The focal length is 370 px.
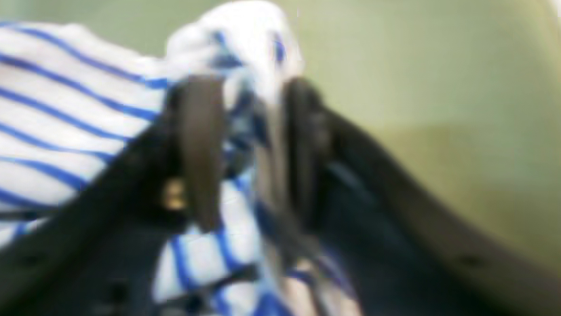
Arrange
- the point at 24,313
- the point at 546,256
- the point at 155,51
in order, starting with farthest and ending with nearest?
1. the point at 155,51
2. the point at 546,256
3. the point at 24,313

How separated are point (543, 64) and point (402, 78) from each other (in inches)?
2.16

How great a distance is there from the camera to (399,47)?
17.7 centimetres

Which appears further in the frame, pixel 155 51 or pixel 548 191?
pixel 155 51

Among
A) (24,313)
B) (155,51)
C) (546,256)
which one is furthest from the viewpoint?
(155,51)

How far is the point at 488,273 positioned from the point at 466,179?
115mm

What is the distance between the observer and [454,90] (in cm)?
16.7

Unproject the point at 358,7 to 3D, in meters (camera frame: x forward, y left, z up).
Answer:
(0.186, -0.039, 0.076)

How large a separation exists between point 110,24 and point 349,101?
14.7 cm

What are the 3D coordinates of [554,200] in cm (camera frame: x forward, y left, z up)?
(15.1, -10.5, -1.6)

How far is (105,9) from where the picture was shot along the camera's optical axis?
0.699 ft

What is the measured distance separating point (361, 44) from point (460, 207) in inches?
3.37

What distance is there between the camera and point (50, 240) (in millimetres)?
60

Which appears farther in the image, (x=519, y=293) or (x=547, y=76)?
(x=547, y=76)

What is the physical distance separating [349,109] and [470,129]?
5.1cm

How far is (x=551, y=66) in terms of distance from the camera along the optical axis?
0.517 ft

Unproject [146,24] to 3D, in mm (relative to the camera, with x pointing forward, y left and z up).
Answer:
(206, 78, 77)

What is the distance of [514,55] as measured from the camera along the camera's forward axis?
0.533ft

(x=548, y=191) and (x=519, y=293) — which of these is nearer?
(x=519, y=293)

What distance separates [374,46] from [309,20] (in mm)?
36

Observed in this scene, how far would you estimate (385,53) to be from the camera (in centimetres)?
17.8

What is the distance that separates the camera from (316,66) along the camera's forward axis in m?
0.185

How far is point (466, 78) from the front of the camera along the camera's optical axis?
16.7cm
